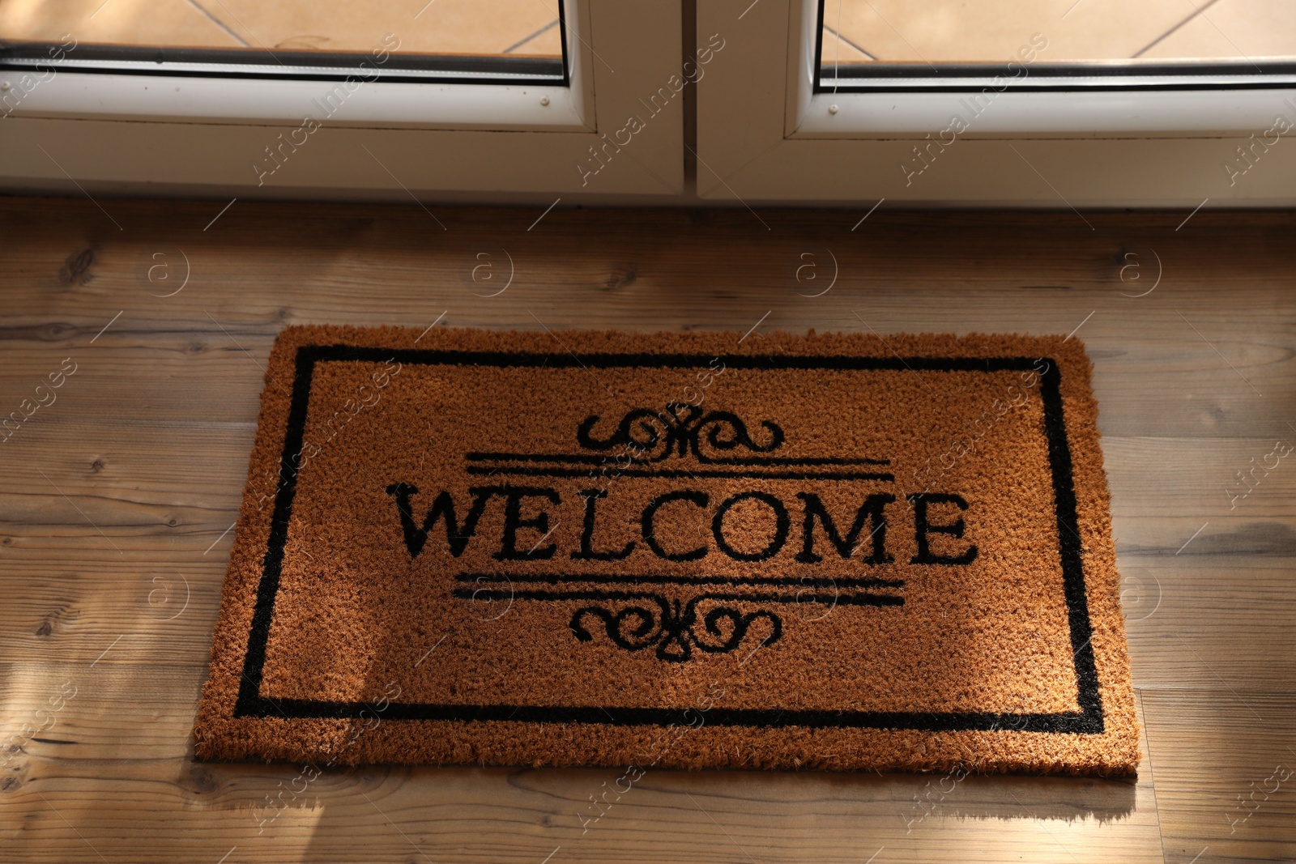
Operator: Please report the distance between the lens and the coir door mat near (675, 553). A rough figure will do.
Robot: 116 cm.
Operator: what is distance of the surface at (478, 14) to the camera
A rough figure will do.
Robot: 120 cm.
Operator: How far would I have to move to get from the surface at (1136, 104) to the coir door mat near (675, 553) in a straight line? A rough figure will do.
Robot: 56 cm.
